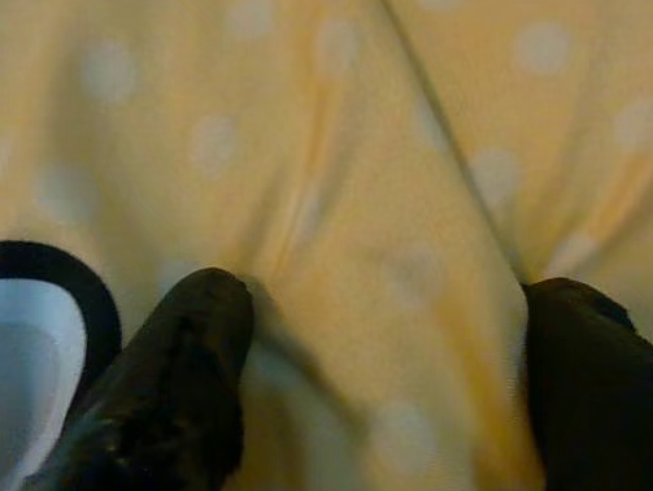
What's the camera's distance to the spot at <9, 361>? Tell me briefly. Looking through the camera, the spot at <9, 361> is about 91mm away.
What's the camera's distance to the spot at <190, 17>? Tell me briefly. Looking through the camera, the spot at <190, 17> is about 107mm away.
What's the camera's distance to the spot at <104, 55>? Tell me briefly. Looking through the camera, the spot at <104, 55> is about 105mm away.
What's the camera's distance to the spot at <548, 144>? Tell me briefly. Looking through the camera, the spot at <548, 144> is about 99mm away.
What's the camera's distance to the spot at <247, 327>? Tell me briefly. Looking through the camera, the spot at <247, 327> is about 97mm away.
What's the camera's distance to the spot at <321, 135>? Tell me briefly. Looking through the camera, the spot at <321, 135> is about 99mm away.
